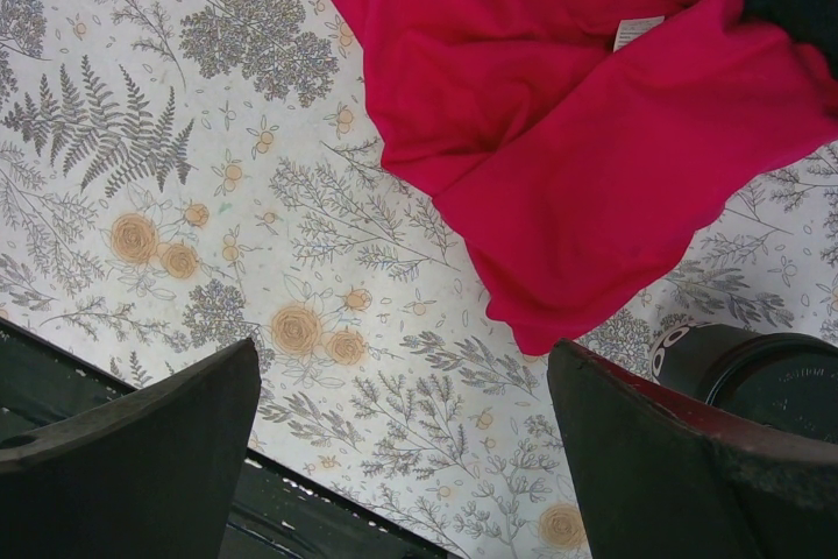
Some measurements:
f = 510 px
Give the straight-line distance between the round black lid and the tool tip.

About 221 millimeters

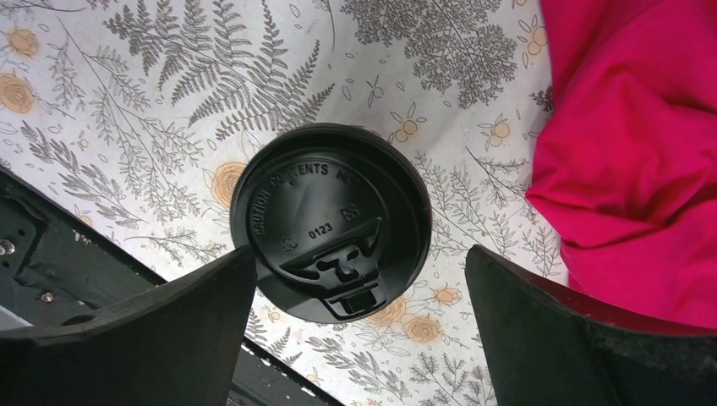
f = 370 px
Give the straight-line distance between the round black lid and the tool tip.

About 20 millimeters

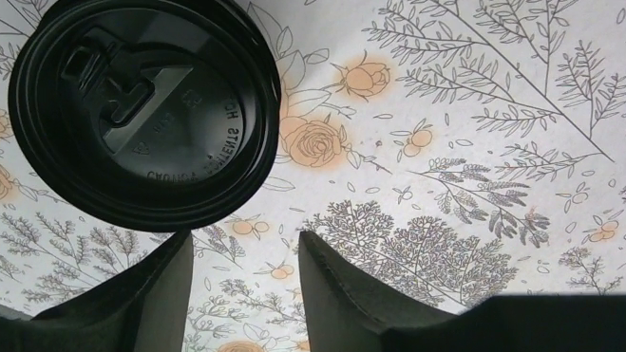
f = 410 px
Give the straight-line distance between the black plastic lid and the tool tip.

About 62 millimeters

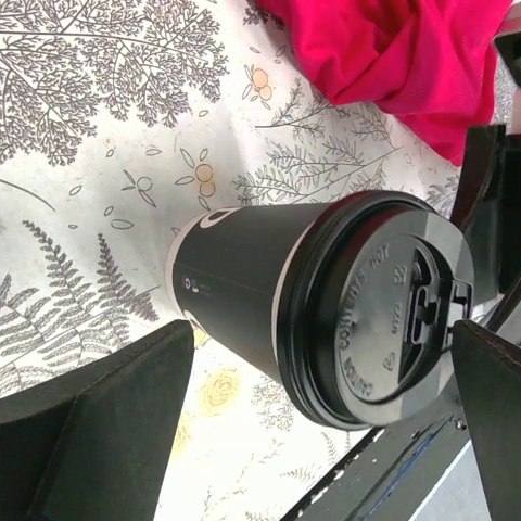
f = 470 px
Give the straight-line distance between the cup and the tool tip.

About 17 millimeters

